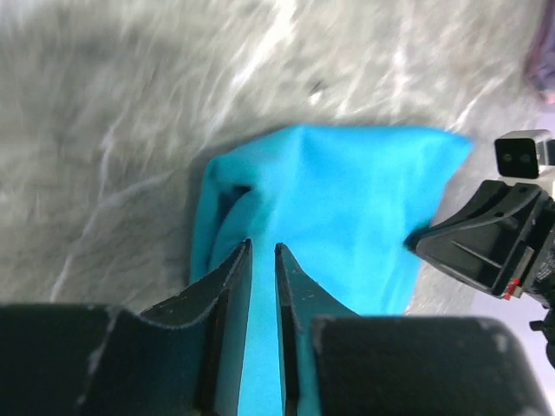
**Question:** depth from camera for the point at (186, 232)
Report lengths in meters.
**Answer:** The point at (186, 232) sits about 0.155 m away.

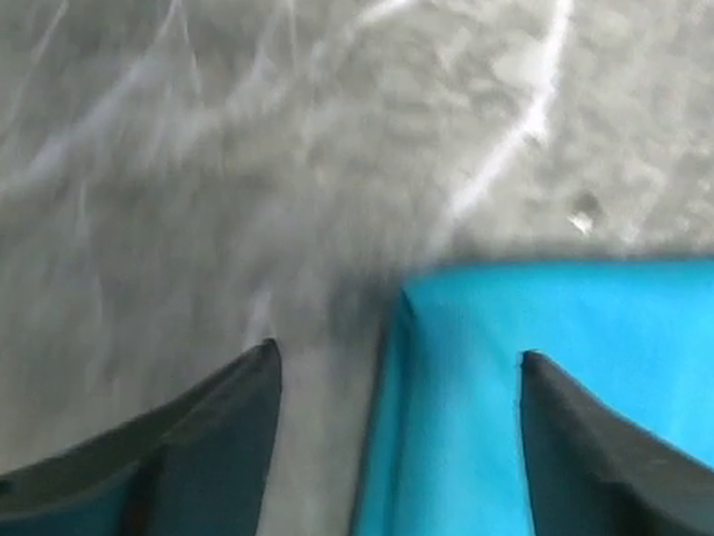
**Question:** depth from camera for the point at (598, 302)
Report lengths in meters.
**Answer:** The point at (598, 302) sits about 0.215 m away.

